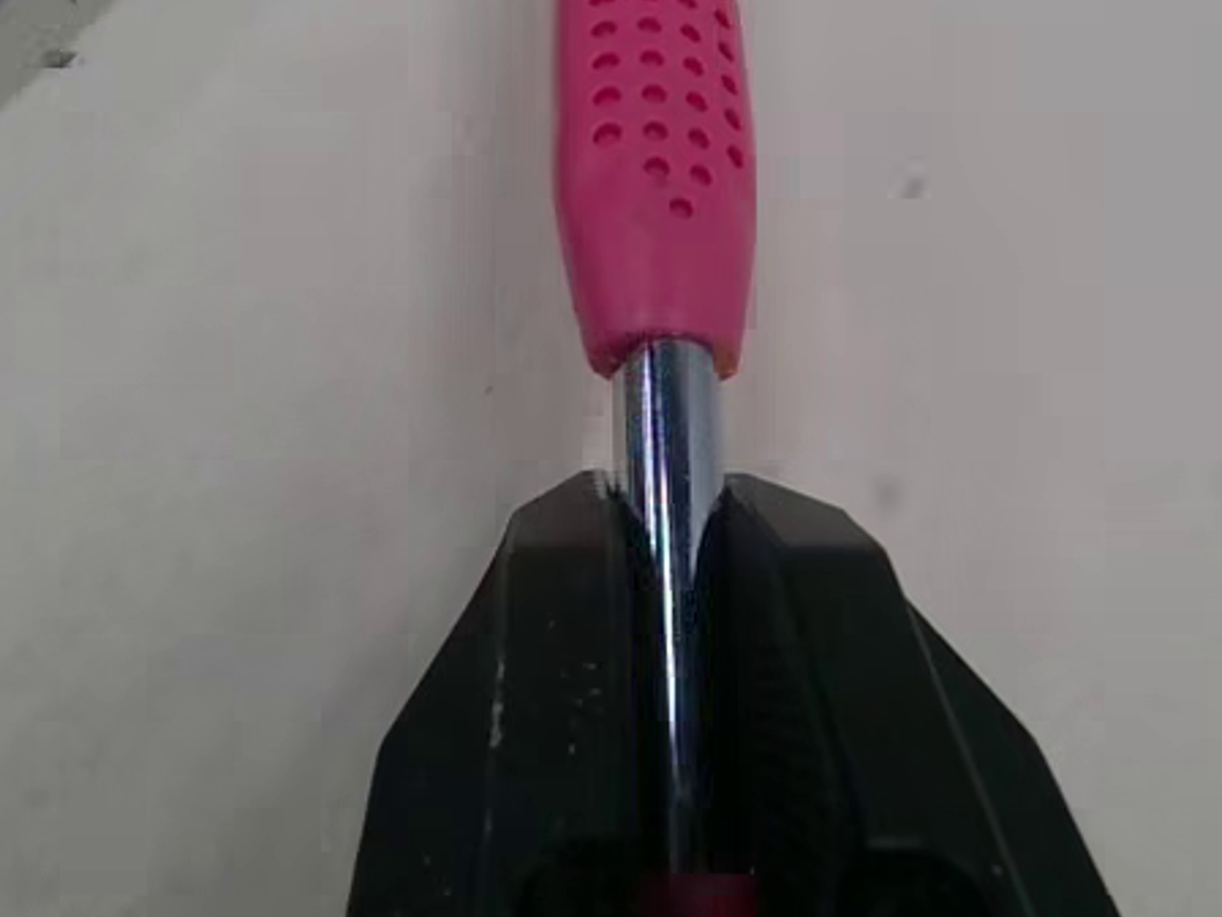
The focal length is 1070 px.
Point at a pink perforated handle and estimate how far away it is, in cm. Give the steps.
Pixel: (657, 210)
Opposite edges: (558, 69), (740, 68)
Span in the image = sqrt((740 - 558)^2 + (69 - 68)^2) = 182 px
True span ≈ 1.9 cm
Depth = focal length * true span / span in the image = 1070 * 1.9 / 182 = 11.2 cm
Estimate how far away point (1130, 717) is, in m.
0.128
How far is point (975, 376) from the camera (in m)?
0.149
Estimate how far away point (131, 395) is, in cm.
12.8
